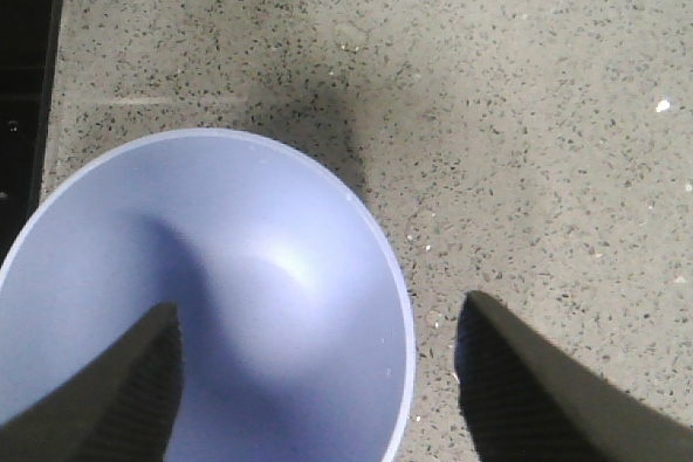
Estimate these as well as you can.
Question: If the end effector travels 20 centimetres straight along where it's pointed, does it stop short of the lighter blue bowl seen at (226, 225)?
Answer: Nope.

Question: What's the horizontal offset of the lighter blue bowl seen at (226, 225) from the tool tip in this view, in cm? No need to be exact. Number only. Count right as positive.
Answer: -4

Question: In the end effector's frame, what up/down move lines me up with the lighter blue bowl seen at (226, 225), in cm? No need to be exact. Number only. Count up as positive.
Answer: -4

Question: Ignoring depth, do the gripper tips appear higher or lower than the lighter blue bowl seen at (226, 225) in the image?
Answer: Lower.

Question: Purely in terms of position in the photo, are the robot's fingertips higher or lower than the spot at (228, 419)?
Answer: Higher.

